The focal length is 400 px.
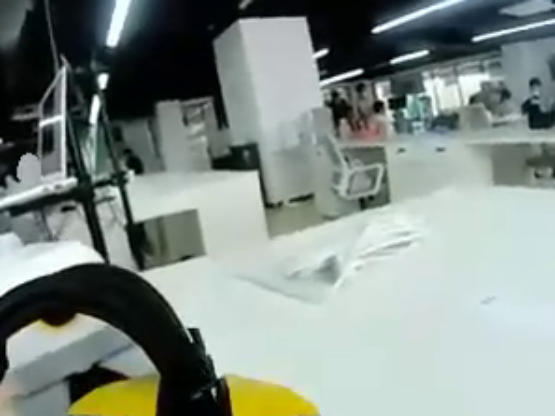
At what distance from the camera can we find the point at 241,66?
463.1cm

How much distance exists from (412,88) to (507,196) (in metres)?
4.99

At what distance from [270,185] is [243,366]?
4289mm

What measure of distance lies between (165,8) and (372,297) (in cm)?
457.5

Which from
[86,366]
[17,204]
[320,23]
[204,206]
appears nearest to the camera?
[86,366]

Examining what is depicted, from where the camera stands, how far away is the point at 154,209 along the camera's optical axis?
2.08 meters

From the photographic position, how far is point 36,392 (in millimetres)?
145

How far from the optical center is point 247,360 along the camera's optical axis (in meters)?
0.34

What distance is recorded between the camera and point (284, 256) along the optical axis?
64.1 cm

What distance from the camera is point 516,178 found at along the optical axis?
2659 millimetres

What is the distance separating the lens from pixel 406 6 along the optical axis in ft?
14.75

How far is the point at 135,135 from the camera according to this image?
511.6cm

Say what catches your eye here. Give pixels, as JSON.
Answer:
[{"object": "black cord", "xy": [165, 347]}]

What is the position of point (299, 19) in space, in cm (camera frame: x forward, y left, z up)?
(466.4, -37.3, 238.7)

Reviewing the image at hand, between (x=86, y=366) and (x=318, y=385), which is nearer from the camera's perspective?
(x=86, y=366)

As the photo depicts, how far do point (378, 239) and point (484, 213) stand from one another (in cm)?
28.5

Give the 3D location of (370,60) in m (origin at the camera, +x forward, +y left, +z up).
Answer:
(5.334, -1.413, 2.085)

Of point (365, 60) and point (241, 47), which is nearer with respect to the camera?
point (241, 47)
